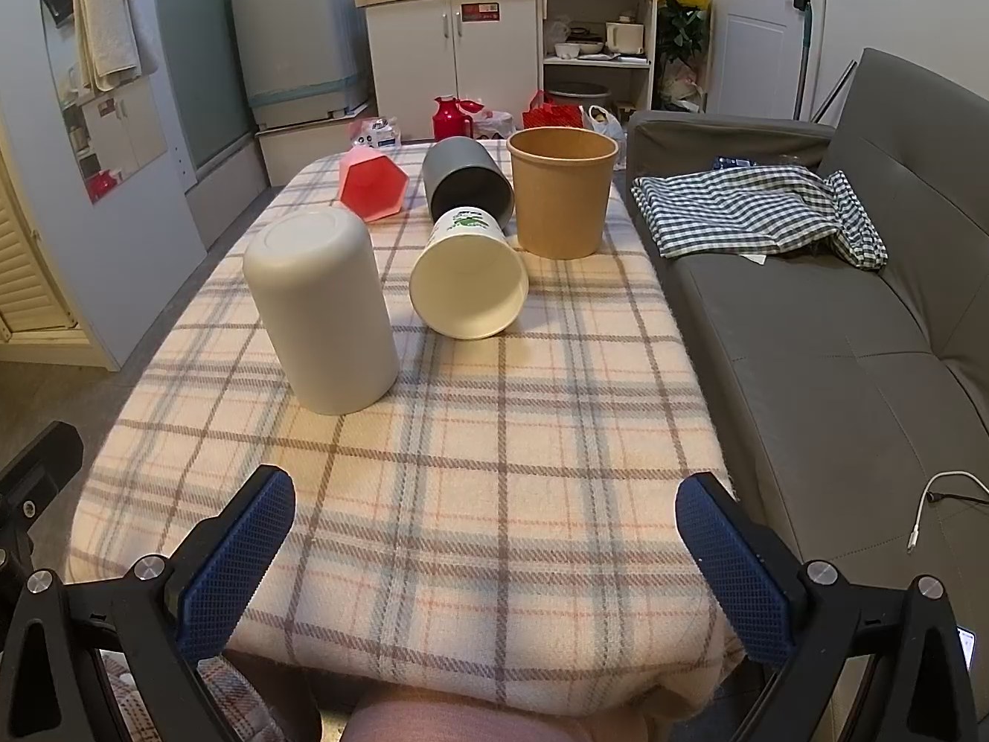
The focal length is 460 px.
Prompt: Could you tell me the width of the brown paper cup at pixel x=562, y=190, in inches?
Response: 2.8 inches

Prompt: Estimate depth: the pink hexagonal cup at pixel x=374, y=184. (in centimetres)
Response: 41.4 centimetres

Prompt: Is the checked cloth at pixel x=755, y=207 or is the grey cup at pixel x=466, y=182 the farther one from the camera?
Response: the checked cloth

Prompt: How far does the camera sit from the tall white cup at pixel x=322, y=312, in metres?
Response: 0.212 metres

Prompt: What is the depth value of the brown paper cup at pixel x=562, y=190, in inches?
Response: 12.6 inches

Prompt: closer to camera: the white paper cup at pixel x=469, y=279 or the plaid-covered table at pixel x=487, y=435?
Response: the plaid-covered table

